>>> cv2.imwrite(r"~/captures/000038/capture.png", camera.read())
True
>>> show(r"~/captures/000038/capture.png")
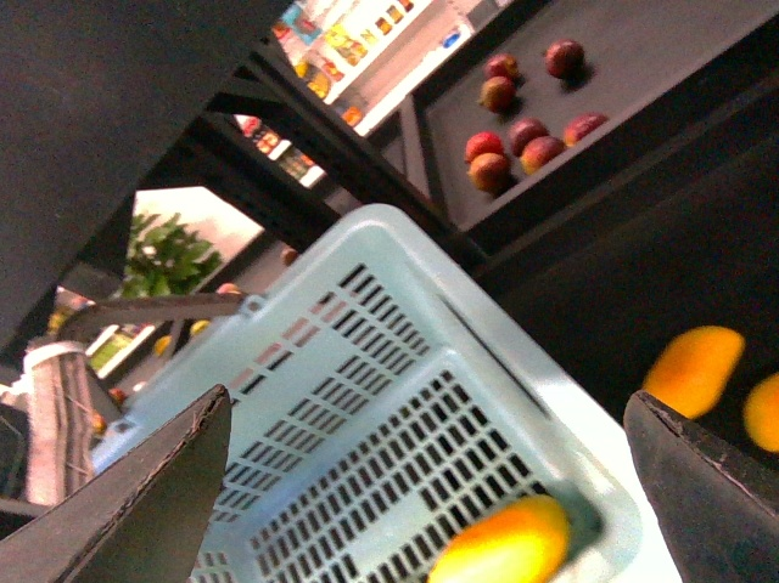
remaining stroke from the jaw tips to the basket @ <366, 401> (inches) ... 12
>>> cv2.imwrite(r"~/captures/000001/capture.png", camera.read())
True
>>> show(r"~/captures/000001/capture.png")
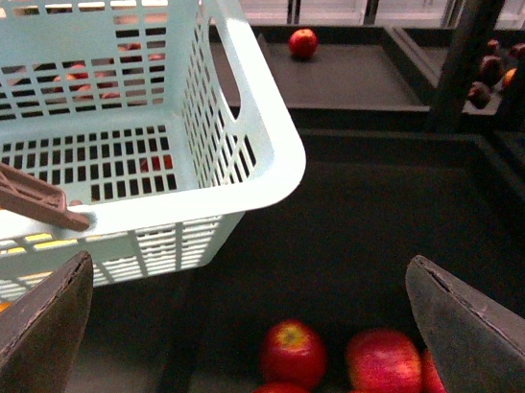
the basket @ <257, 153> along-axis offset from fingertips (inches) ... 6
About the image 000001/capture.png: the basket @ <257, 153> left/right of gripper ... right
